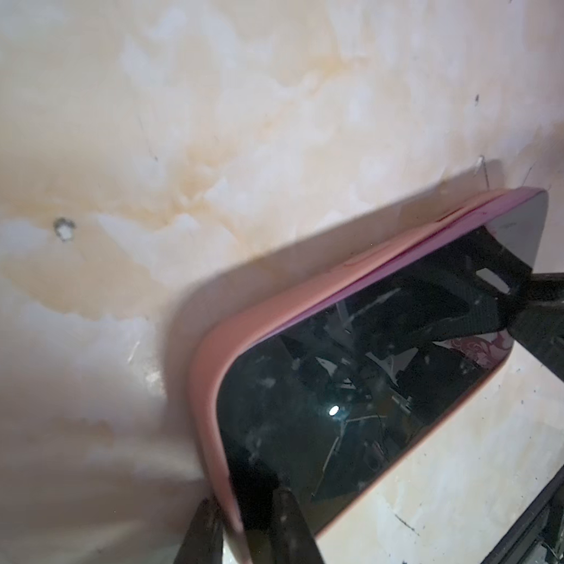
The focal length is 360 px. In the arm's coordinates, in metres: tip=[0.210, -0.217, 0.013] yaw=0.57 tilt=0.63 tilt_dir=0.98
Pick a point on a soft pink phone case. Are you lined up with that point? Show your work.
Soft pink phone case: pixel (290, 306)
Spot straight below the gripper: (241, 521)
Error right in the image ≈ 0.010 m
Error up in the image ≈ 0.053 m
Image right, in the arm's axes = (cos(yaw), sin(yaw)) = (cos(0.57), sin(0.57)) = (0.842, 0.540)
Image up, in the arm's axes = (-sin(yaw), cos(yaw)) = (-0.540, 0.842)
Move = error right * image right + error up * image up = 0.010 * (0.842, 0.540) + 0.053 * (-0.540, 0.842) = (-0.020, 0.050) m
New position = tip + move = (0.210, -0.217) + (-0.020, 0.050) = (0.190, -0.167) m
Distance to move = sqrt((-0.020)^2 + 0.050^2) = 0.054 m
Lined up (within 0.02 m)? 0.054 >= 0.02, so no
